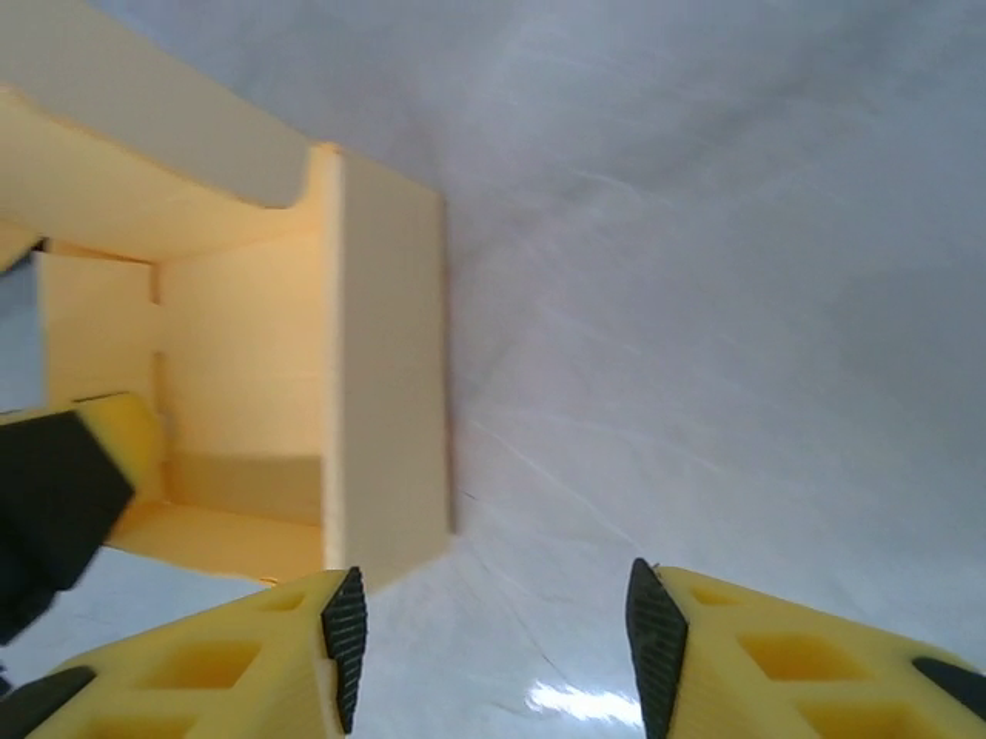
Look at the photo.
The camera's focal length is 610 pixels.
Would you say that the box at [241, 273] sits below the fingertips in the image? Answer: no
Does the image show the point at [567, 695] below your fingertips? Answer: yes
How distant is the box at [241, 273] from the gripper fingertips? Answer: 6.5in
